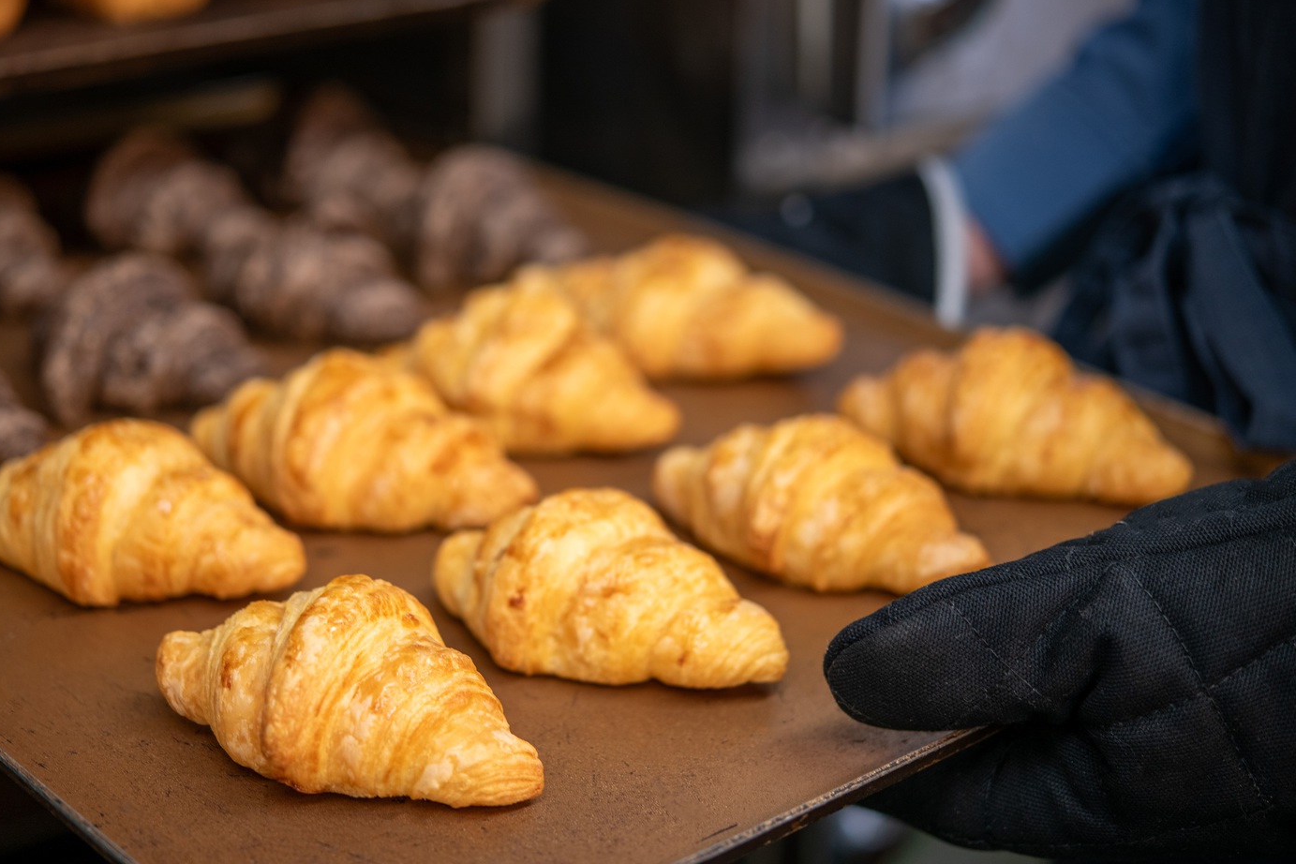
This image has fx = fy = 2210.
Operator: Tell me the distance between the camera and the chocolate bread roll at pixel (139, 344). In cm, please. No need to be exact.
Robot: 101 cm
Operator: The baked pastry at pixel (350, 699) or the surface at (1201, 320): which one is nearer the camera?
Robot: the baked pastry at pixel (350, 699)
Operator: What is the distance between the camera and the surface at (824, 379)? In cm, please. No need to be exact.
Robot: 107 cm
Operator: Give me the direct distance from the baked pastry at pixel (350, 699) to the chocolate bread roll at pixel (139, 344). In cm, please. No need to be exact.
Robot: 29 cm
